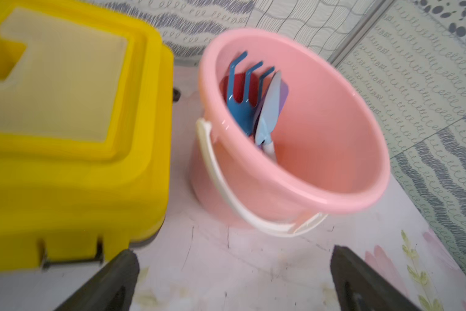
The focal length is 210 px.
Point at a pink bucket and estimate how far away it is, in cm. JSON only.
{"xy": [341, 128], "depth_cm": 26.9}
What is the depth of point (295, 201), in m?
0.15
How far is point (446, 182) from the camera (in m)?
0.51
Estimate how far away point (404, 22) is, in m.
0.55
